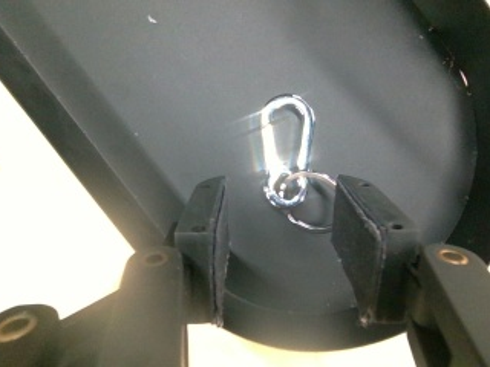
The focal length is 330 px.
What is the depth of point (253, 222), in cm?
15.1
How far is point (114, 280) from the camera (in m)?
0.154
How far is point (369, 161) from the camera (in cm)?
14.8
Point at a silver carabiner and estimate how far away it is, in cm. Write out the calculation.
Location: (287, 101)
Edge pixels: (287, 95), (287, 207)
Size in the image = 207 - 95 = 112 px
Actual size: about 5.0 cm
Distance from the camera = focal length * actual size / size in the image = 330 * 5.0 / 112 = 14.7 cm
